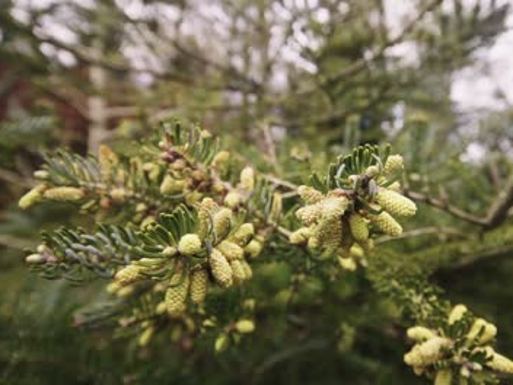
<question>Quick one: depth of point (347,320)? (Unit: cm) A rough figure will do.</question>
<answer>23 cm.</answer>
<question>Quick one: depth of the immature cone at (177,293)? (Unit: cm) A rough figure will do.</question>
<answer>13 cm.</answer>
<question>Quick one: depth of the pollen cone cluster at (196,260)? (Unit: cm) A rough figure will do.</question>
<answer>13 cm.</answer>
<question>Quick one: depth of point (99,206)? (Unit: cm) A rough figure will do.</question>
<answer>19 cm.</answer>
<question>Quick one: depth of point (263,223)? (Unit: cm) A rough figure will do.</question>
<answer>17 cm.</answer>
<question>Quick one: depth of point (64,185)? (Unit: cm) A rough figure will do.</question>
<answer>19 cm.</answer>
